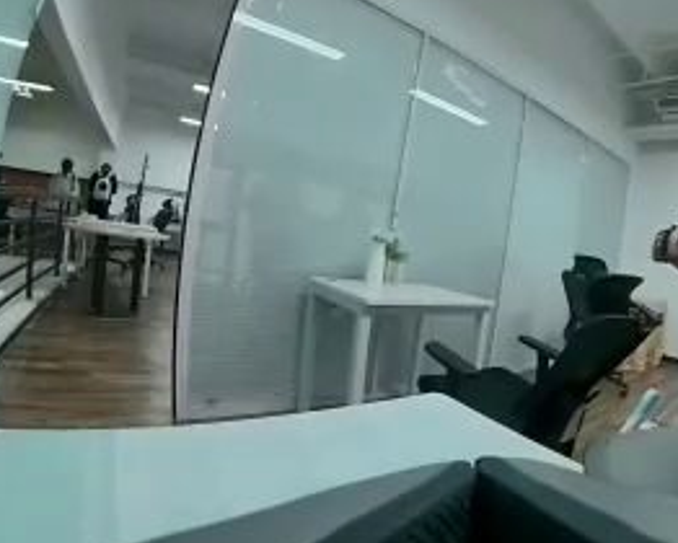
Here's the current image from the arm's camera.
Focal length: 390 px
From the camera, how far is point (192, 327)? Answer: approximately 189 centimetres
What depth would a depth sensor at the camera report for point (151, 373)? Answer: approximately 240 centimetres
Okay, point (661, 215) versus point (324, 363): which one's closer to the camera? Answer: point (324, 363)
is point (580, 140) behind point (420, 190) depth-wise Answer: yes
What is the depth value of point (526, 202)? Answer: approximately 277 centimetres
how far between point (192, 327) and point (526, 202) Answer: approximately 243 centimetres
